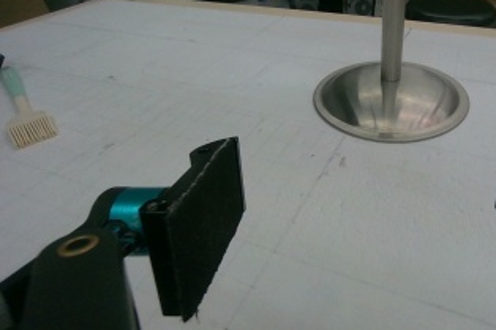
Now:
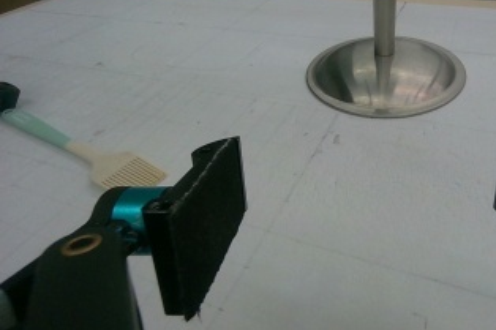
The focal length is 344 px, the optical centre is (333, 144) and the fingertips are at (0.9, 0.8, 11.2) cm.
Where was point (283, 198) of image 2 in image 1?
[289, 218]
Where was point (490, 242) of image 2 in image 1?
[493, 269]
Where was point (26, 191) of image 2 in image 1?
[35, 202]
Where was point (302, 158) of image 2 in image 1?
[309, 179]
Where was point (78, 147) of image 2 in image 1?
[88, 160]
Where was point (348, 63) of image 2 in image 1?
[354, 87]
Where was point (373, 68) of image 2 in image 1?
[379, 93]
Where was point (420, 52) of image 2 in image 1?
[425, 79]
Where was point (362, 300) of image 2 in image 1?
[366, 324]
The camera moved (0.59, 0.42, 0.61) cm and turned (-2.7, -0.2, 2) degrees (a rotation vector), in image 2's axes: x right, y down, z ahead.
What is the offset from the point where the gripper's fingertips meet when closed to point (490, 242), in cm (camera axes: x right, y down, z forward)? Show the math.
Match in image 1: (493, 269)
Lens distortion: small
Corrected for the turn = (493, 269) rotated by (2.7, 0.2, -2) degrees = (496, 246)
Disparity in x = 496 - 490 = 6 px, too small to triangulate
Estimated depth: about 18.3 cm
Right of the camera = (x - centre x) * depth / focal length = (490 - 333) * 18.3 / 344 = 8.4 cm
Down from the camera = (y - centre y) * depth / focal length = (242 - 144) * 18.3 / 344 = 5.2 cm
From the fingertips = (right, down, depth) - fingertips = (8.4, 5.2, 18.3) - (0.9, 0.8, 11.2) = (7.5, 4.4, 7.1) cm
Between the fingers? no
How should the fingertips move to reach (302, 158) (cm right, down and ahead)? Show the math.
Match in image 1: (309, 179)
Lens distortion: small
Corrected for the turn = (309, 179) rotated by (2.7, 0.2, -2) degrees = (311, 163)
Disparity in x = 311 - 302 = 9 px, too small to triangulate
Estimated depth: about 24.3 cm
Right of the camera = (x - centre x) * depth / focal length = (302 - 333) * 24.3 / 344 = -2.2 cm
Down from the camera = (y - centre y) * depth / focal length = (158 - 144) * 24.3 / 344 = 1.0 cm
From the fingertips = (right, down, depth) - fingertips = (-2.2, 1.0, 24.3) - (0.9, 0.8, 11.2) = (-3.1, 0.2, 13.1) cm
Between the fingers? no
